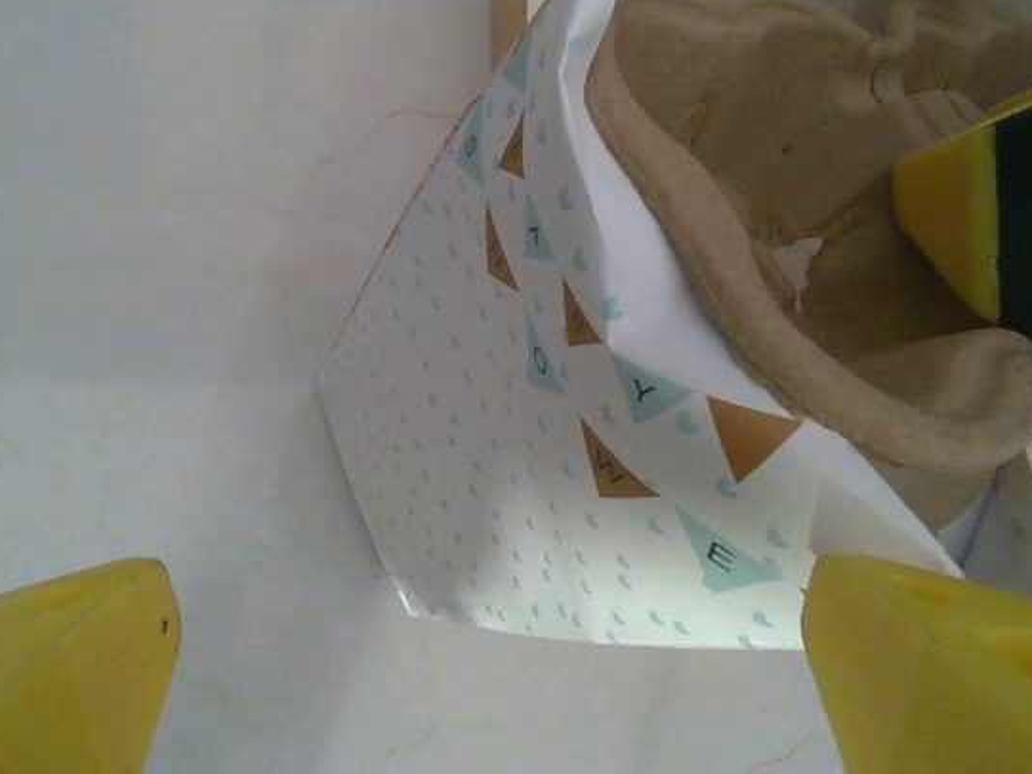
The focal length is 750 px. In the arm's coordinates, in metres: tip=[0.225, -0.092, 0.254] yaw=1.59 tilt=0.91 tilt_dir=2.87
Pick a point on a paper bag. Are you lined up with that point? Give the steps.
Paper bag: pixel (573, 469)
Going straight down, the gripper lands at: (283, 624)
Gap right in the image ~ 0.035 m
Gap up in the image ~ 0.026 m
Image right, in the arm's axes = (cos(yaw), sin(yaw)) = (cos(1.59), sin(1.59)) = (-0.019, 1.000)
Image up, in the arm's axes = (-sin(yaw), cos(yaw)) = (-1.000, -0.019)
Move = gap right * image right + gap up * image up = 0.035 * (-0.019, 1.000) + 0.026 * (-1.000, -0.019) = (-0.027, 0.035) m
Target = tip + move = (0.225, -0.092) + (-0.027, 0.035) = (0.198, -0.057) m
Length of the move = sqrt((-0.027)**2 + 0.035**2) = 0.044 m
Lined up (within 0.02 m)? 0.044 >= 0.02, so no
